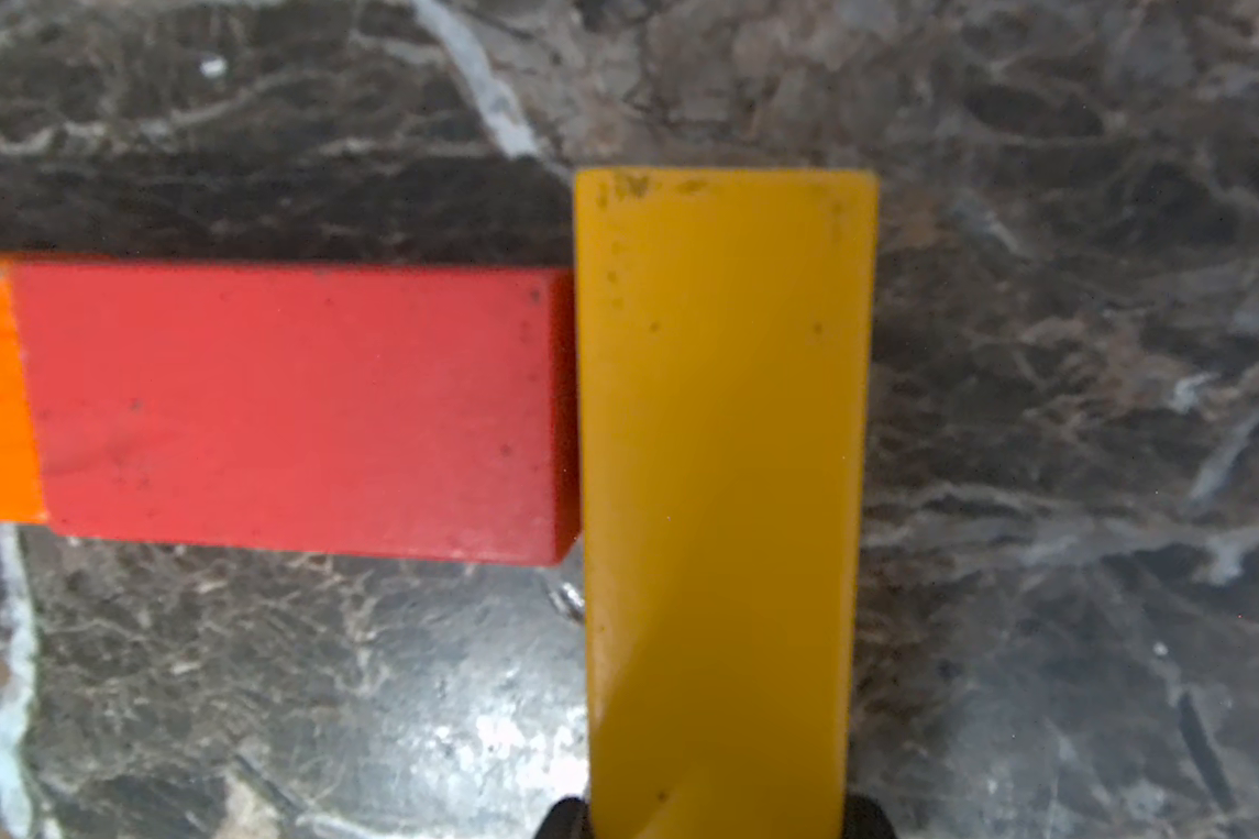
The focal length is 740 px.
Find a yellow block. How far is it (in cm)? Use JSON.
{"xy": [720, 258], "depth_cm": 7.1}
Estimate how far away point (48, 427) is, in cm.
8.3
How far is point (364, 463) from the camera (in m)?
0.080
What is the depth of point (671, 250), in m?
0.072
